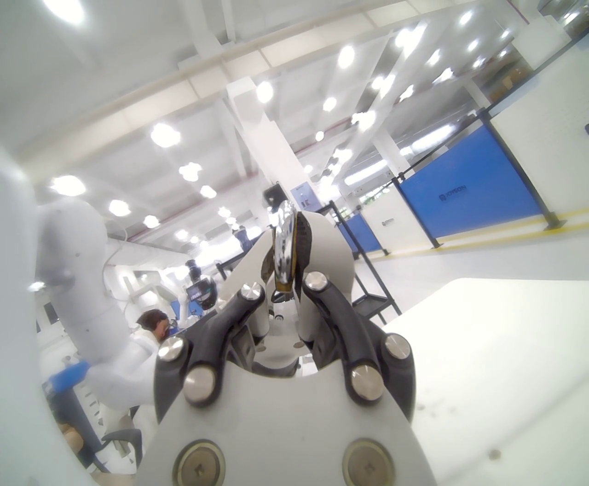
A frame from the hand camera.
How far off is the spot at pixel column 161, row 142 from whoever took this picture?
324 cm
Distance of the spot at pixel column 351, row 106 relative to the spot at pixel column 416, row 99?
180 cm
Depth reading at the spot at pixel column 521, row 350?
30 cm
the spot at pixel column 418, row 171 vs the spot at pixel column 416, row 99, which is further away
the spot at pixel column 416, row 99
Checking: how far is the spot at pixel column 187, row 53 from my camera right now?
270 cm
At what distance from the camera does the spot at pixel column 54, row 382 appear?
191 cm
